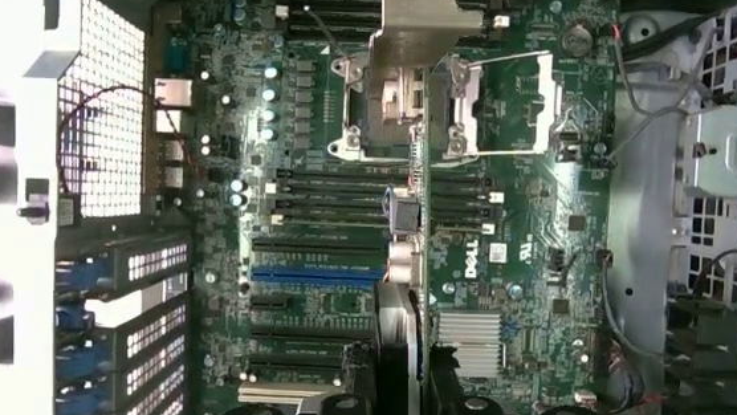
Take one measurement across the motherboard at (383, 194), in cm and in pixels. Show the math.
True span ≈ 29.0 cm
Endpoints: (184, 196), (607, 192)
Apparent span = sqrt((607 - 184)^2 + (196 - 192)^2) = 423 px
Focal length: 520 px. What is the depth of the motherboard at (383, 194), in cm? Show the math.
Distance = focal length * true span / apparent span = 520 * 29.0 / 423 = 35.7 cm
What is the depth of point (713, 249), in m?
0.340
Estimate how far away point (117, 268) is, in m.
0.255
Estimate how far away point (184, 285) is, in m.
0.351
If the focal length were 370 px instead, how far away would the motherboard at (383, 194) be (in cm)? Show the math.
Distance = focal length * true span / apparent span = 370 * 29.0 / 423 = 25.4 cm
